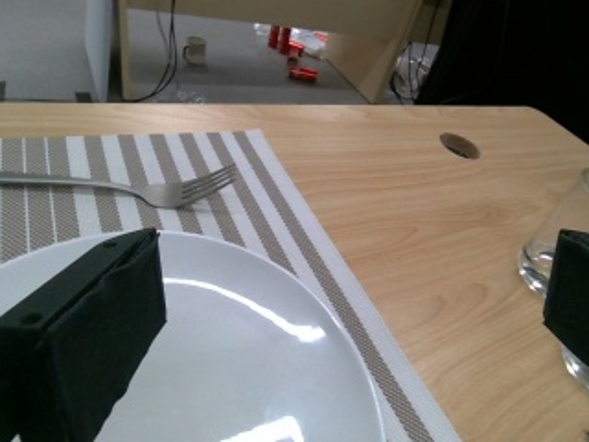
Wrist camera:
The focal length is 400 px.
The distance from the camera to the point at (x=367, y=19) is 65.9 in.
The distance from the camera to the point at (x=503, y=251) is 12.5 in.
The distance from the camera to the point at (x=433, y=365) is 8.9 in.
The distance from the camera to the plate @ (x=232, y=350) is 7.9 in.
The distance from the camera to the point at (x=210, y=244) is 9.0 in.
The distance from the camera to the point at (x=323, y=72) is 84.8 in.
